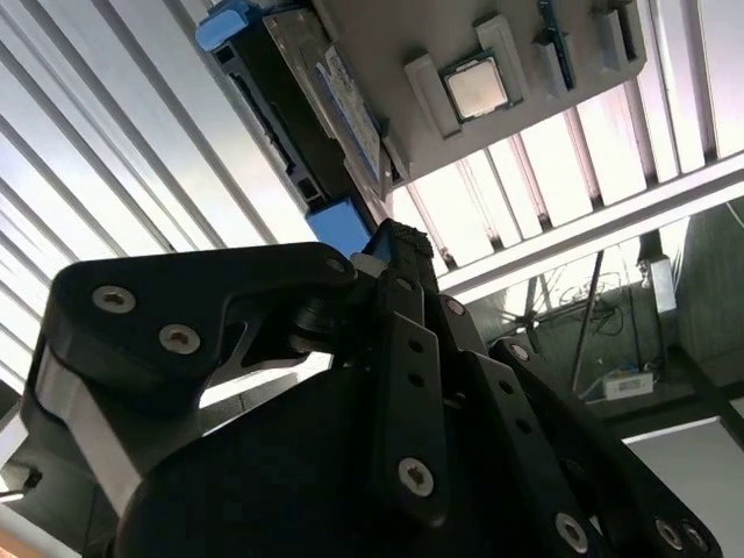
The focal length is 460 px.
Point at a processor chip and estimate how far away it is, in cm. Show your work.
Position in the image: (473, 84)
Endpoints: (466, 63), (487, 113)
Size in pixels = √((487 − 466)² + (113 − 63)²) = 54 px
Actual size ≈ 3.4 cm
Distance = focal length × actual size ÷ size in pixels = 460 × 3.4 ÷ 54 = 29.0 cm
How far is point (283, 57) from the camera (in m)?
0.159
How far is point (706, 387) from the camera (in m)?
1.387
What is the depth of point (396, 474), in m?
0.063
